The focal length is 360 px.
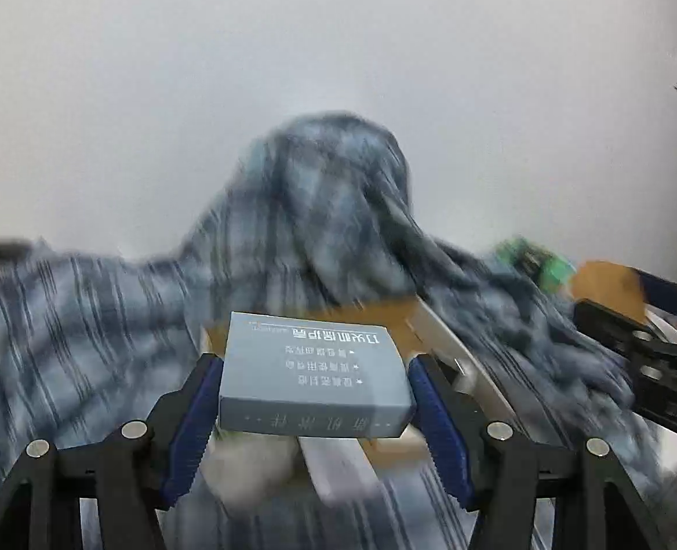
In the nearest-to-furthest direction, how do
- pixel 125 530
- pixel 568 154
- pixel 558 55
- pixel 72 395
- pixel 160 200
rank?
pixel 125 530, pixel 72 395, pixel 160 200, pixel 558 55, pixel 568 154

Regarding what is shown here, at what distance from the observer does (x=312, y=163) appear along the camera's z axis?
1.032ft

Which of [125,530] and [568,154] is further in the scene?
[568,154]

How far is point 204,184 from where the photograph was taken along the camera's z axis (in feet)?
1.399

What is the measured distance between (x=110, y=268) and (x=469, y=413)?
1.265ft

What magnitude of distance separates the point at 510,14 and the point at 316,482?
65.3 centimetres

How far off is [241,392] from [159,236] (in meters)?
0.414

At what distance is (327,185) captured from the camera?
0.323m

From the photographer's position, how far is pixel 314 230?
0.326 meters

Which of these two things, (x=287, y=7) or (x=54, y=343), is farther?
(x=287, y=7)

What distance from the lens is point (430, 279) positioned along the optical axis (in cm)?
41.7

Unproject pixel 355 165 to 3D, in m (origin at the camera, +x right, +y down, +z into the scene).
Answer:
(0.017, -0.102, 0.323)

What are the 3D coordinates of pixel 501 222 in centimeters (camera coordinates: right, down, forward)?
(30.0, -9.4, 60.4)

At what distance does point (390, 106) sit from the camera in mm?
448

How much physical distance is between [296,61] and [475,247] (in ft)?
1.420

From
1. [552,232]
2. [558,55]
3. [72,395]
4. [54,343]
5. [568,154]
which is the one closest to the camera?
[72,395]

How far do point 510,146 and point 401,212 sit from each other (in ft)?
1.075

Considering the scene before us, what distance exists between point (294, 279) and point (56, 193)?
0.351 metres

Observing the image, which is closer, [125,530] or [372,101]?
[125,530]

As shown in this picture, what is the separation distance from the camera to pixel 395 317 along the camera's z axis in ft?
1.329

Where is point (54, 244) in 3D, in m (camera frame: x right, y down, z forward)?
(-0.401, -0.042, 0.387)

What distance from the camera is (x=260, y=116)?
16.00 inches

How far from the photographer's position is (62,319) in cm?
27.2
